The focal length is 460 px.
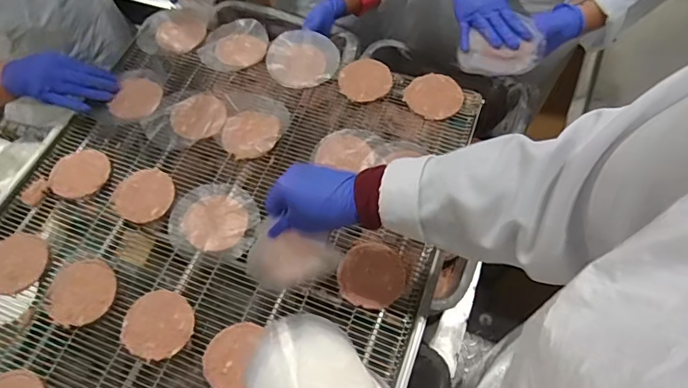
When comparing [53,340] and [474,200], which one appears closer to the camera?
[474,200]

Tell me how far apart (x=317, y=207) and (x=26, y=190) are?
0.476 metres

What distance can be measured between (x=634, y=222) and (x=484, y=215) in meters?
0.113

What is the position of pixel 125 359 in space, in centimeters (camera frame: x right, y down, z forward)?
(-26.7, 20.2, 56.4)

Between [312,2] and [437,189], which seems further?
[312,2]

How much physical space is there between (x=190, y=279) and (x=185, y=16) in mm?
512

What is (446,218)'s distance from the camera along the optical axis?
0.431m

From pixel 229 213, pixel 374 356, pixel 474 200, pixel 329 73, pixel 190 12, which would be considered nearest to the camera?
pixel 474 200

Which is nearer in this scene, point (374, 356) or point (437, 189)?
point (437, 189)

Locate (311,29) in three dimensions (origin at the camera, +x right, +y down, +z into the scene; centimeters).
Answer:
(-5.7, -28.6, 80.4)

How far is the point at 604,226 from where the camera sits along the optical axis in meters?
0.349

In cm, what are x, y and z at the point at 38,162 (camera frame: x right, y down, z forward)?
(-45.9, -4.7, 69.3)

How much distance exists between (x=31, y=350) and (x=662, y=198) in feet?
2.249

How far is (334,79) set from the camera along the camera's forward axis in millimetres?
747

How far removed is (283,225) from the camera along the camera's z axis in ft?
1.735

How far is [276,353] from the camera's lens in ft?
1.521

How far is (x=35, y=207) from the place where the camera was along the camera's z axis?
661 millimetres

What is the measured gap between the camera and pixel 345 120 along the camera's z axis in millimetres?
726

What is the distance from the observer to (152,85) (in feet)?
2.494

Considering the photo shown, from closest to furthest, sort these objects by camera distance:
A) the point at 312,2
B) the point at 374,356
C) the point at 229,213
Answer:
the point at 374,356
the point at 229,213
the point at 312,2

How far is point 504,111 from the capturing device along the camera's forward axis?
1.013 metres

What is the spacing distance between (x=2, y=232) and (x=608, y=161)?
73.8cm

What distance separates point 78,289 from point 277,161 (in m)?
0.315
